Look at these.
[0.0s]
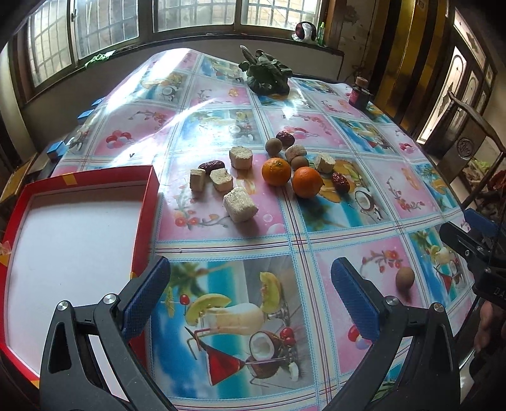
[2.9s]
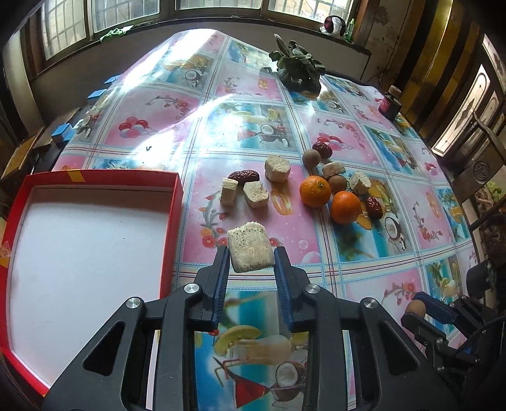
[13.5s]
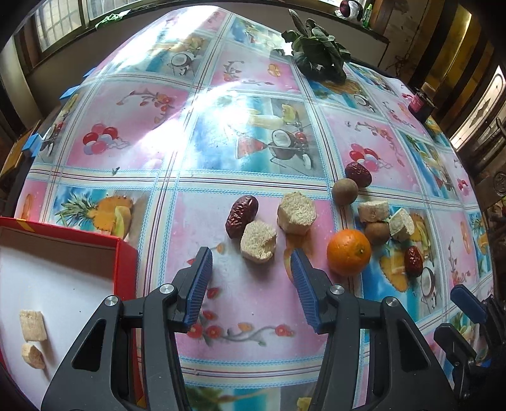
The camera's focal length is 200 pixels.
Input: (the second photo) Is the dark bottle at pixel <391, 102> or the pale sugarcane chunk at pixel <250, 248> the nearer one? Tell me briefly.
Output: Should be the pale sugarcane chunk.
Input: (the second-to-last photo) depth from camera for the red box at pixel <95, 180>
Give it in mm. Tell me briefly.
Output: 163 mm from the camera.
